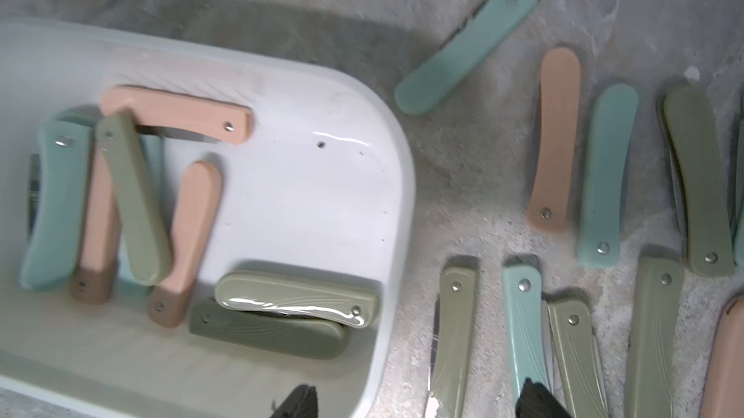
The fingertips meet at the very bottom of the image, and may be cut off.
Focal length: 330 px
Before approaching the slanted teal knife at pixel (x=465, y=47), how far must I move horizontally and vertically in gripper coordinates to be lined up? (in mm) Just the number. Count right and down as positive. 31, -81
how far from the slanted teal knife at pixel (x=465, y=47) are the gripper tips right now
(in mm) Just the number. 178
